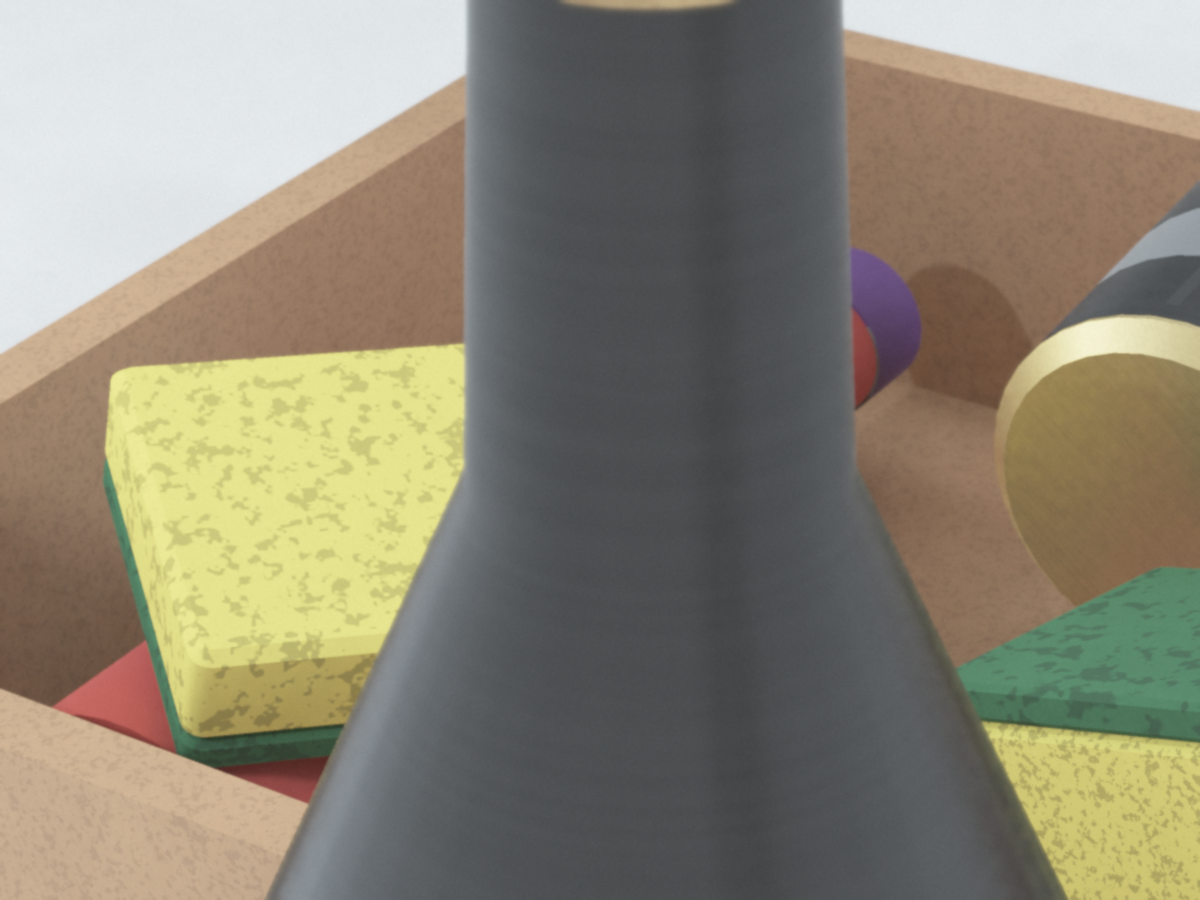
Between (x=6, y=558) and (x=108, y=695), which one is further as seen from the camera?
(x=6, y=558)

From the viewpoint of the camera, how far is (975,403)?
0.81 meters

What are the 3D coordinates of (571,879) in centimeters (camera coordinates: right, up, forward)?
(-0.2, -3.4, 30.4)

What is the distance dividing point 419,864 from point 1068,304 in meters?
0.49

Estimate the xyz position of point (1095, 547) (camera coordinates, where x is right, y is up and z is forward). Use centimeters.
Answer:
(8.0, -1.6, 62.4)

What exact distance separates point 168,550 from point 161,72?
1.316 ft

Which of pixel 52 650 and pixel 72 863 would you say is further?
pixel 52 650

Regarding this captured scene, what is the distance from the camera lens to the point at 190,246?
72.1 cm

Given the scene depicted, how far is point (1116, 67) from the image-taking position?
972 millimetres

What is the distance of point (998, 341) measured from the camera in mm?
802

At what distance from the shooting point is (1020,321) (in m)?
0.80

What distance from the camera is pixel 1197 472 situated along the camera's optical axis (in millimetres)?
604

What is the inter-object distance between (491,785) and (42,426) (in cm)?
38.6

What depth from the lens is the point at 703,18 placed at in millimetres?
280

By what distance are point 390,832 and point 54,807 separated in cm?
26.8

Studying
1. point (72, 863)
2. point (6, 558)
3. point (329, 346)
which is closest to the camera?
point (72, 863)

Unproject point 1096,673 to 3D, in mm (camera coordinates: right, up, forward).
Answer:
(71, -32, 556)

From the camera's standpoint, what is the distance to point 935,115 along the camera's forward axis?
78.7 cm

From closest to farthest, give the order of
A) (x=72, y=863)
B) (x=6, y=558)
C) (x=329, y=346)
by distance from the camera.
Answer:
1. (x=72, y=863)
2. (x=6, y=558)
3. (x=329, y=346)

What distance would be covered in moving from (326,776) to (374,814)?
1.5 cm

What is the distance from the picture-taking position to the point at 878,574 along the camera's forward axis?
0.31 metres

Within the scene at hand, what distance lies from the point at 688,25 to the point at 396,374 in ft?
1.17
